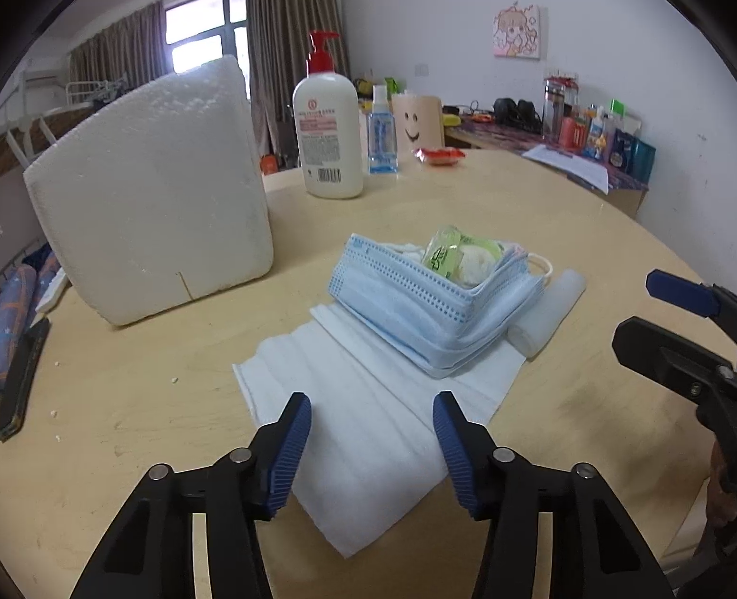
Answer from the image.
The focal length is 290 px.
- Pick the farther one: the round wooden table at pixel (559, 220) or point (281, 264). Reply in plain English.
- I think the round wooden table at pixel (559, 220).
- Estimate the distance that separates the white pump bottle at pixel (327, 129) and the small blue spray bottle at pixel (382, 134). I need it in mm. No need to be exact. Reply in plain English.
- Close to 121 mm.
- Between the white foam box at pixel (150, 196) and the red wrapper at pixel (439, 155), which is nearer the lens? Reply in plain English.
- That's the white foam box.
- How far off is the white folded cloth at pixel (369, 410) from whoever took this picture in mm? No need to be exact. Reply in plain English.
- It's 127 mm away.
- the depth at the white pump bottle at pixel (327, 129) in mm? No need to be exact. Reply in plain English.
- Approximately 260 mm.
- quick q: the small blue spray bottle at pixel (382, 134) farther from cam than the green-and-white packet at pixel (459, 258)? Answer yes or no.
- yes
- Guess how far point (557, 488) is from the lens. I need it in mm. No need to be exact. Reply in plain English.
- It's roughly 57 mm from the lens.
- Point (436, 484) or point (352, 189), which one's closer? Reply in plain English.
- Point (436, 484) is nearer the lens.
